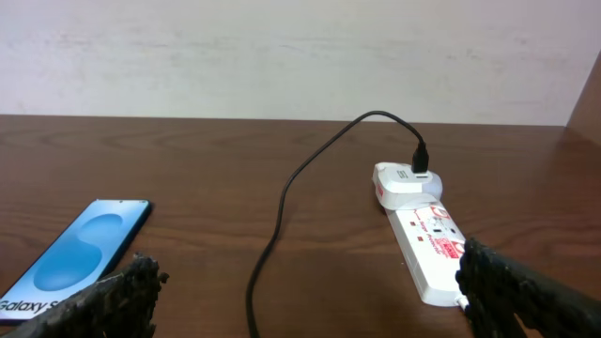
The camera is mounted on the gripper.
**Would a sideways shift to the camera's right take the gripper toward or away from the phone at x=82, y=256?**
away from

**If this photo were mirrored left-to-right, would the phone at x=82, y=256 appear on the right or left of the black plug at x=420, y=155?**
right

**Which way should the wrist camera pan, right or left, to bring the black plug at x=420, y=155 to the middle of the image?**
right

